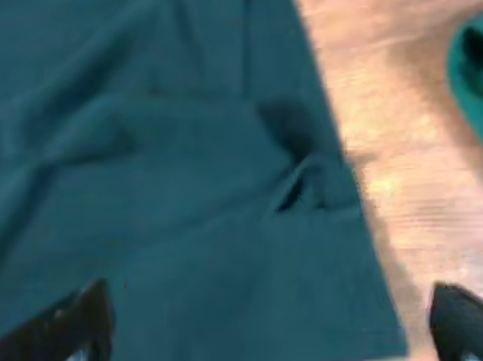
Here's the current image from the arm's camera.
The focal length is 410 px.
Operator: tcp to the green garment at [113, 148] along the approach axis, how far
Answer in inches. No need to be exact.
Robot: 6 in
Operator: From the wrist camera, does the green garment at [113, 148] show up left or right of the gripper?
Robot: left
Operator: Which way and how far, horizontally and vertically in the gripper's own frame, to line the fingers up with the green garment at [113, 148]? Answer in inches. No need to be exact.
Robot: left: 4 in / down: 1 in
